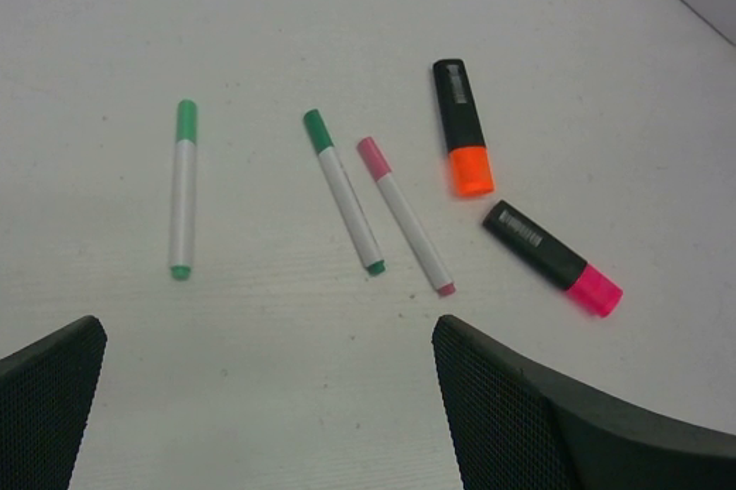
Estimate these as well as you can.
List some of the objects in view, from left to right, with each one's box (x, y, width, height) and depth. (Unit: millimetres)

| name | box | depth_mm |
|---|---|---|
| green and white marker | [170, 100, 28, 181] | 366 |
| green and white marker | [304, 110, 80, 165] | 369 |
| pink and white marker | [357, 137, 98, 160] | 372 |
| black and orange highlighter | [432, 59, 62, 139] | 386 |
| black and pink highlighter | [483, 201, 140, 117] | 375 |

